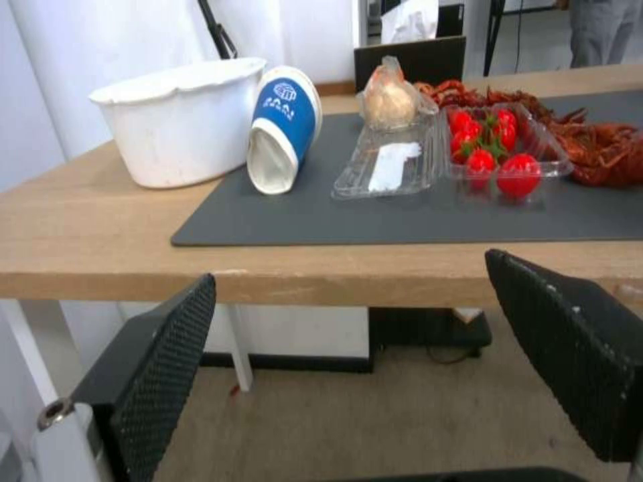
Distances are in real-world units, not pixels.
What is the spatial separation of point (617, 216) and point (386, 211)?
0.589ft

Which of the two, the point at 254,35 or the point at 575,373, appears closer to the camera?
the point at 575,373

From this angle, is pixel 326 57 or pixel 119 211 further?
pixel 326 57

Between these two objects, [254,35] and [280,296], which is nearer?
[280,296]

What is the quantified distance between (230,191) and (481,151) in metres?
0.279

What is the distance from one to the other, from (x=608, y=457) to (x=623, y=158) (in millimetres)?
296

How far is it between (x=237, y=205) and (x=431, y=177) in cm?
20.6

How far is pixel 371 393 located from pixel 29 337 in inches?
34.50

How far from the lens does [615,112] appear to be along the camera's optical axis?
0.462 metres

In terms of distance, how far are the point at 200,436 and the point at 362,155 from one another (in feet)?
2.984

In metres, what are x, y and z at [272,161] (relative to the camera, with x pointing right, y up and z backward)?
(-0.053, 0.069, -0.360)

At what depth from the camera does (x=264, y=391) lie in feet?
3.659

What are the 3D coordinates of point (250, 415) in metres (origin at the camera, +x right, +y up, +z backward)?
(-0.226, -0.415, -1.054)

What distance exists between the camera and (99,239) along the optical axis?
0.356 m

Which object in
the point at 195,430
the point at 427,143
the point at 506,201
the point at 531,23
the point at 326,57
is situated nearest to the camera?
the point at 506,201

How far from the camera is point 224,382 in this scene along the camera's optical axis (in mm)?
1162

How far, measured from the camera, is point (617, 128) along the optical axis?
0.322 meters

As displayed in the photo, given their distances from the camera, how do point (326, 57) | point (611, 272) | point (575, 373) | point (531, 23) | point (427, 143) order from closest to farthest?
1. point (575, 373)
2. point (611, 272)
3. point (427, 143)
4. point (326, 57)
5. point (531, 23)

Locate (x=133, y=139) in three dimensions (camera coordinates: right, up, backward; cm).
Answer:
(-23.1, 9.7, -40.2)

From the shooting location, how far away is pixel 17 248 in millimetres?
367

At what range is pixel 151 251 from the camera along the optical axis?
32.1 centimetres

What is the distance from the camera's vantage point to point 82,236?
14.47 inches

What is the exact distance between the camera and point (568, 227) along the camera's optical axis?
25.4 cm
